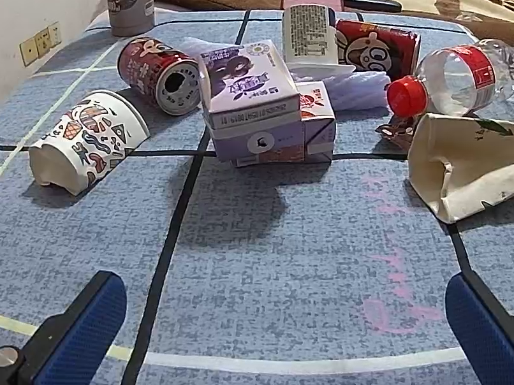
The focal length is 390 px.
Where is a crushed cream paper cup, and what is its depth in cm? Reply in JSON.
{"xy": [475, 163], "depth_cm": 23.1}
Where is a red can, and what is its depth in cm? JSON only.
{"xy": [159, 74], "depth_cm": 28.4}
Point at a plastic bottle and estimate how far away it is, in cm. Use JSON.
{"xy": [462, 77], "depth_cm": 28.0}
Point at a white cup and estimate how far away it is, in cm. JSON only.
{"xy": [309, 36], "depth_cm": 30.5}
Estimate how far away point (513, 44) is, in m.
0.65
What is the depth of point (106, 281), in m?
0.10
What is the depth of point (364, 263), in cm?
19.5
